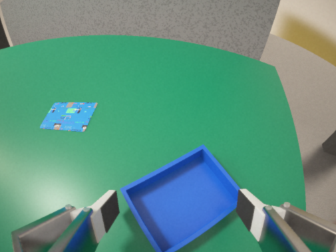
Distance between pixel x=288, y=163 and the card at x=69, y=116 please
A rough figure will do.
Around 306 millimetres, point to point.
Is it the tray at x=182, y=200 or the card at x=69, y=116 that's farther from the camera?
The card is the more distant one.
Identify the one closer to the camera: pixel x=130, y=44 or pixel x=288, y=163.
Should be pixel x=288, y=163.
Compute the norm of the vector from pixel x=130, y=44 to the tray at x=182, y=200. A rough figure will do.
The distance is about 367 millimetres.
